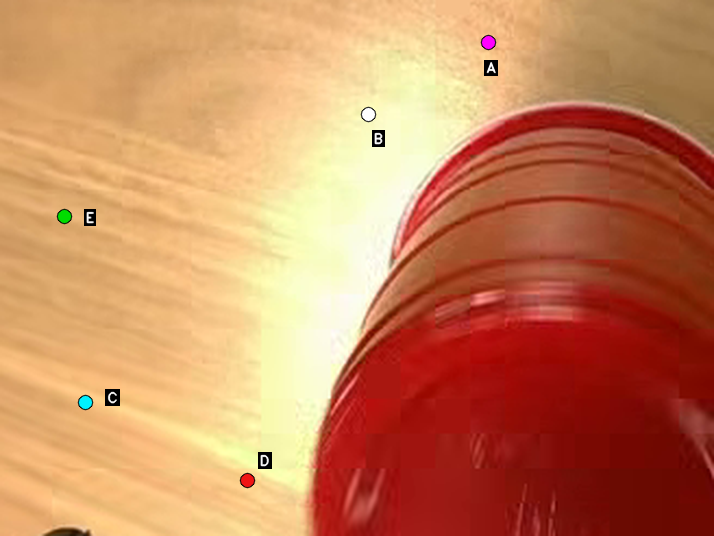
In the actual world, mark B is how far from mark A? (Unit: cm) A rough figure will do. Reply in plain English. Somewhere around 3 cm.
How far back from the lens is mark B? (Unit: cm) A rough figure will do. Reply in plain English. It's about 21 cm away.
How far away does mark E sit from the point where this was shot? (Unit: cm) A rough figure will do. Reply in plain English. Approximately 24 cm.
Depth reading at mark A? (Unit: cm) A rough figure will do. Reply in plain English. 20 cm from the camera.
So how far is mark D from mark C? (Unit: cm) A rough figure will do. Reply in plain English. Somewhere around 5 cm.
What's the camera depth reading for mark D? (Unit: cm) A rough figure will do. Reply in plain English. 25 cm, roughly.
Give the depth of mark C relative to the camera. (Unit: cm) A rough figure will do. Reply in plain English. Its depth is about 26 cm.
